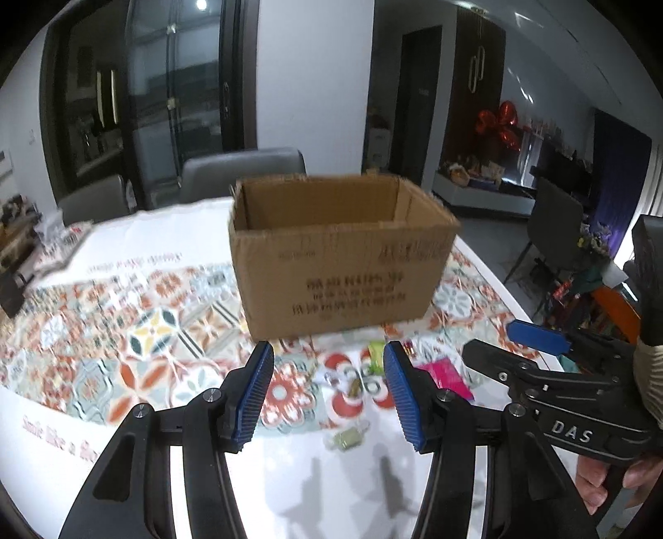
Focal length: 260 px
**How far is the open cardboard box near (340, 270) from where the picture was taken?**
245mm or so.

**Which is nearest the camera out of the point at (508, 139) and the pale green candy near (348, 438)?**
Should be the pale green candy near (348, 438).

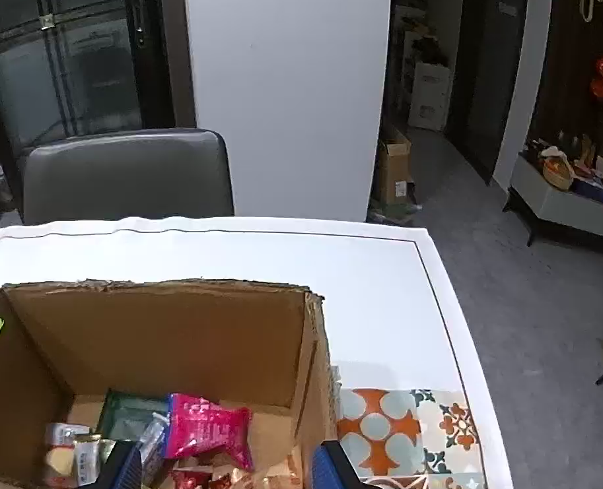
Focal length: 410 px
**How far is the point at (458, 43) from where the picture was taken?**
2861mm or so.

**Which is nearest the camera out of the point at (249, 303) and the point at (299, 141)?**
Should be the point at (249, 303).

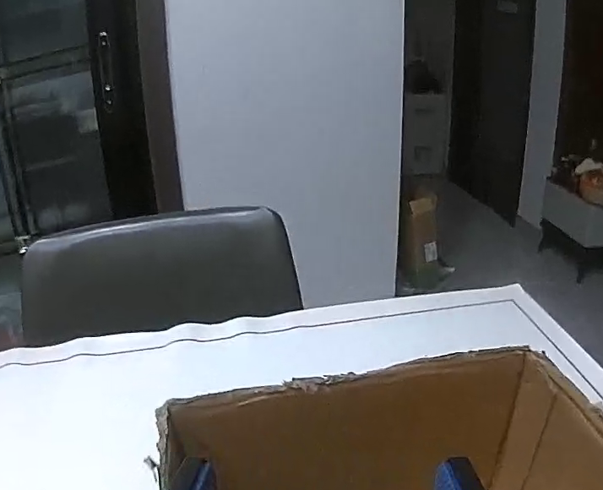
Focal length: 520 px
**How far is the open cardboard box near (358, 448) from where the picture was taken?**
307mm or so.

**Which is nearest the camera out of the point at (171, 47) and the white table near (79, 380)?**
Should be the white table near (79, 380).

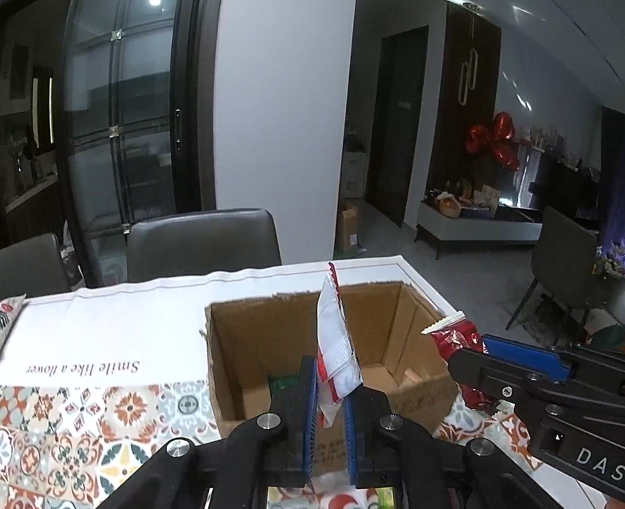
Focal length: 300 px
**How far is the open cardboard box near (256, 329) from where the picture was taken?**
315mm or so.

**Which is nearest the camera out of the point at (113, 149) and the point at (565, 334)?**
Should be the point at (113, 149).

